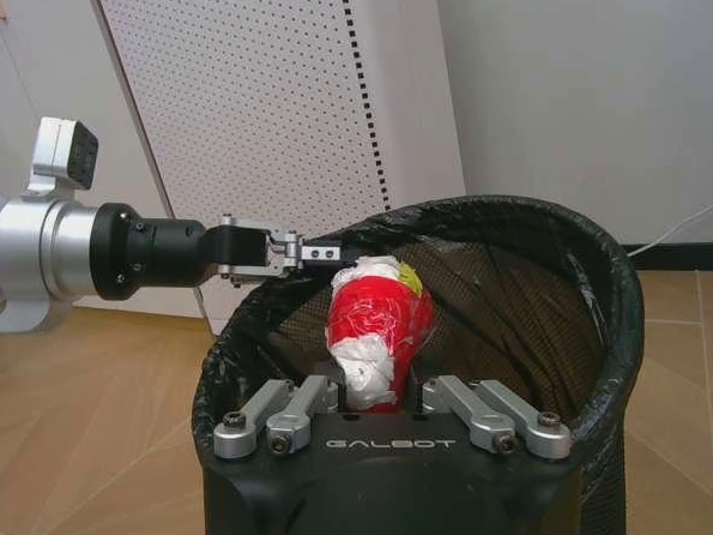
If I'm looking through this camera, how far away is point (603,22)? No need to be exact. It's roughly 89 cm from the lens.
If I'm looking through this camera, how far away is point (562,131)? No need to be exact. It's roughly 100 cm from the lens.
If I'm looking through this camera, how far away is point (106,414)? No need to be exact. It's roughly 95 cm from the lens.
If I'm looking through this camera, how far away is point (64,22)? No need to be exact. It's roughly 96 cm from the lens.
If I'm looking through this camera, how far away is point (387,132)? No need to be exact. It's roughly 68 cm from the lens.
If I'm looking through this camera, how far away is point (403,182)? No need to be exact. It's roughly 71 cm from the lens.
